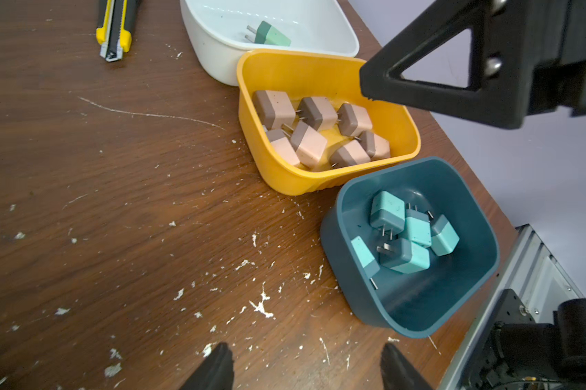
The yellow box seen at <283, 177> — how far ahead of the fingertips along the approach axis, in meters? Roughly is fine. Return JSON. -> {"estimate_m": 0.18}
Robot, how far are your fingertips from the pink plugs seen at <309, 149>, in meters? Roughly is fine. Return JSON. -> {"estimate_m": 0.24}
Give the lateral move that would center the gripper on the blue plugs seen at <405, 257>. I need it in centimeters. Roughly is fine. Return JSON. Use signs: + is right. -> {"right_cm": 12}
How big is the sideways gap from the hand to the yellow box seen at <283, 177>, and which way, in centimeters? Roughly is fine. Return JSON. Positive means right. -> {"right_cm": -2}
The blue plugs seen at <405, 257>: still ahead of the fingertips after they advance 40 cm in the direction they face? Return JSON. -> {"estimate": false}
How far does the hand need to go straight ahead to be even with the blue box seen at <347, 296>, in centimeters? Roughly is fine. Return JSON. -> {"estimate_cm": 13}
